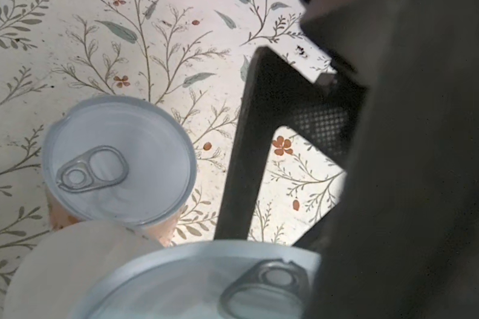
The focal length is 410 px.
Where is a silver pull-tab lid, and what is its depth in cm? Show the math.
Position in the image: (77, 177)
Edge pixels: (56, 177), (126, 161)
Size in the image = sqrt((126 - 56)**2 + (177 - 161)**2) = 72 px
Physical size ~ 3.3 cm
Distance = focal length * physical size / size in the image = 410 * 3.3 / 72 = 18.8 cm
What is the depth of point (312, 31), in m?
0.076
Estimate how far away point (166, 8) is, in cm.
36.7
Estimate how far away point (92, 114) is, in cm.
21.2
